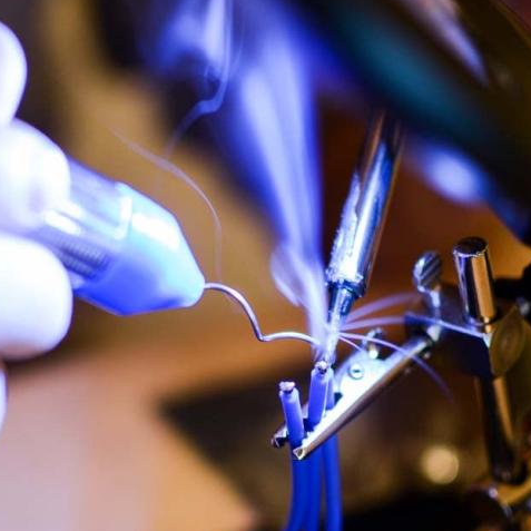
From the lens, the blue wire at (330, 528) is about 28.1 cm away.
For the metal rod at (499, 430), the width is 0.6 cm.
